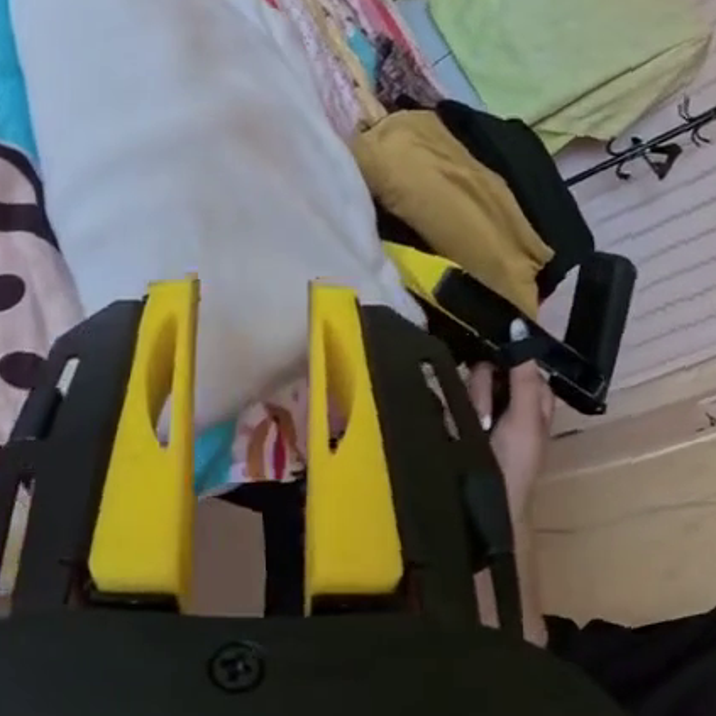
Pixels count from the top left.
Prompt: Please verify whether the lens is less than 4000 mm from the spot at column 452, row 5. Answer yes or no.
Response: yes

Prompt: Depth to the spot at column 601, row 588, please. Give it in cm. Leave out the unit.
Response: 100.2

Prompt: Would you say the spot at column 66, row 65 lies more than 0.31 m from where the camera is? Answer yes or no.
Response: no

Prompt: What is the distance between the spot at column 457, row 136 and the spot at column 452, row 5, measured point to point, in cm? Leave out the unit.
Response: 170.1

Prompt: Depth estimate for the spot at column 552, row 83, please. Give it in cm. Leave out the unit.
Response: 175.3

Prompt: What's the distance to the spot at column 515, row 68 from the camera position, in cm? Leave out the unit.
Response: 178.4

